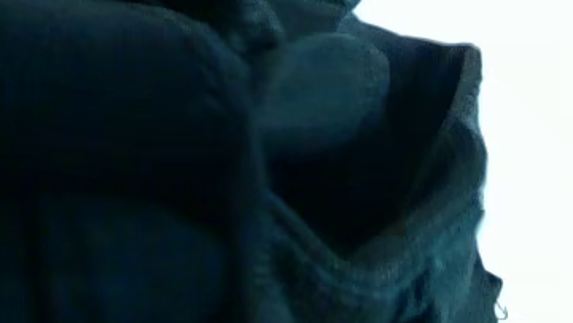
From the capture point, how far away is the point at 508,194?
24.84 inches

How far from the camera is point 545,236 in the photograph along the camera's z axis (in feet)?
2.204

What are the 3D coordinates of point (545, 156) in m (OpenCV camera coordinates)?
(0.274, -0.005, 0.565)

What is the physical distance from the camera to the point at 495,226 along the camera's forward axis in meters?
0.685

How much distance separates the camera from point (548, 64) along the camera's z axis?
0.476m

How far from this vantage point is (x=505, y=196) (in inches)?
24.97

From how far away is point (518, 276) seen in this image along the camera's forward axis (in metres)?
0.759

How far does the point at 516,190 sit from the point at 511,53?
0.203m

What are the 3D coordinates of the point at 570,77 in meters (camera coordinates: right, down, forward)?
(0.256, -0.076, 0.480)

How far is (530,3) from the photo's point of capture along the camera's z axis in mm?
436

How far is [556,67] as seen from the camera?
475mm

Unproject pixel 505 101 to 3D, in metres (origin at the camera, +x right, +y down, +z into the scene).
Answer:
(0.215, -0.060, 0.522)

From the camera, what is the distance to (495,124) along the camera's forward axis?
55.0 centimetres
